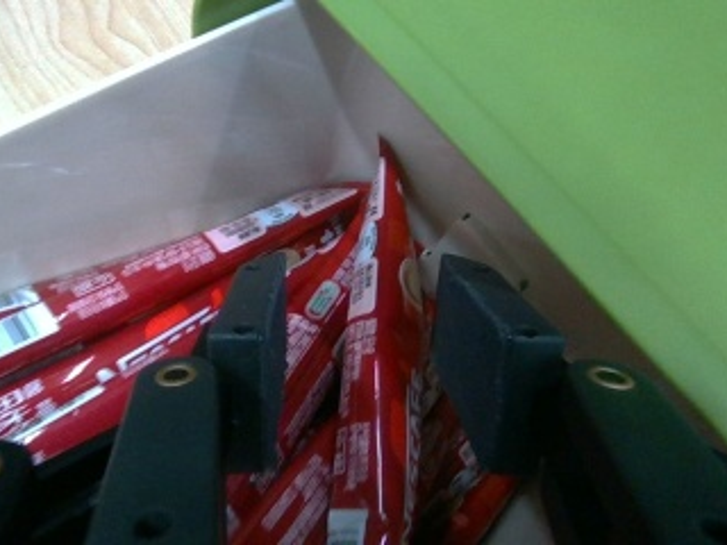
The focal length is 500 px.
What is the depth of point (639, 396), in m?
0.06
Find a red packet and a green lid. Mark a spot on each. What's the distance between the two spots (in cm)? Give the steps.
Red packet: at (382, 384), depth ≈ 10.9 cm
Green lid: at (612, 105), depth ≈ 9.4 cm
Difference across the image ≈ 7.1 cm
Depth difference = 10.9 - 9.4 = 1.5 cm
Distance = √(difference across the image² + depth difference²) = √(7.1² + 1.5²) = 7.3 cm
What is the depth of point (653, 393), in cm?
6.7
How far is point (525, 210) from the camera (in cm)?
8.2
